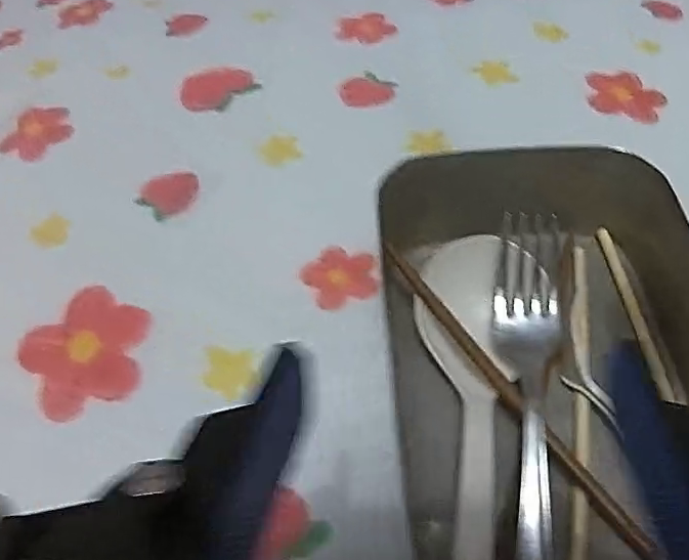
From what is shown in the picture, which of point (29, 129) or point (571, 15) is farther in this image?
point (571, 15)

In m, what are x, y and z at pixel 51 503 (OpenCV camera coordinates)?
(-0.121, 0.092, 0.226)

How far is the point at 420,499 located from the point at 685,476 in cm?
14.7

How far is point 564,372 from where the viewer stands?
24.2cm

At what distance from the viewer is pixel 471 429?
0.214m

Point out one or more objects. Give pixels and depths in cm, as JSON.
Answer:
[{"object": "metal tray", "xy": [523, 163], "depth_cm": 25.5}, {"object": "pale spoon", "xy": [476, 472], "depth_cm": 19.7}, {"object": "fork", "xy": [528, 319], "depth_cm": 23.4}]

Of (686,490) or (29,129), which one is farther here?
(29,129)

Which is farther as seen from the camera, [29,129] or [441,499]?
[29,129]

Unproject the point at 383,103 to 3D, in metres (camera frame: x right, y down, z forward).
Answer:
(0.022, -0.105, 0.366)

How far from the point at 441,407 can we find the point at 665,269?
11.1 centimetres

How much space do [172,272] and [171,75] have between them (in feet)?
0.579

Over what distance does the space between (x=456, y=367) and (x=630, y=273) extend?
103mm

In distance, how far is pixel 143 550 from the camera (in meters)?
0.077

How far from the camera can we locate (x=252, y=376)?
260 mm

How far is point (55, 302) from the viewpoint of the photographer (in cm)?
29.0

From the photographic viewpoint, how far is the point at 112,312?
284 millimetres

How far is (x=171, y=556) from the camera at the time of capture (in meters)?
0.081

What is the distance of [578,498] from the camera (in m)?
0.210
